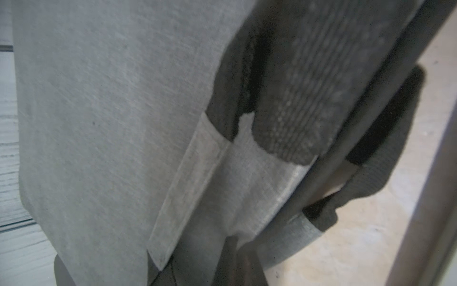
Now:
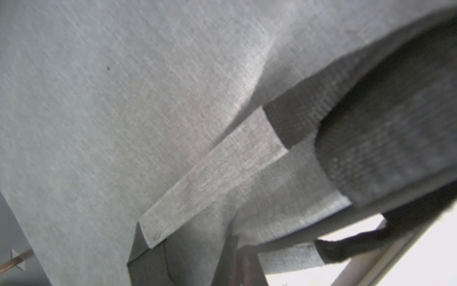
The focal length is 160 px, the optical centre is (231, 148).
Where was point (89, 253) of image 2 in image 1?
out of view
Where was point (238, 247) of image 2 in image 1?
on the gripper
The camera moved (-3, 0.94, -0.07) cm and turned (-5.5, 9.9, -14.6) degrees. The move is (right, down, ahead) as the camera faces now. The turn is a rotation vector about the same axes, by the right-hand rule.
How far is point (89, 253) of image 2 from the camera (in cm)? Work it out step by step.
Same point in image 1: out of view, so can't triangulate
Estimated depth ~ 11.7 cm
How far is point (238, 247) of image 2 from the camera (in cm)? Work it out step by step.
Same point in image 1: it moves with the camera, so can't triangulate
Estimated depth ~ 8.3 cm
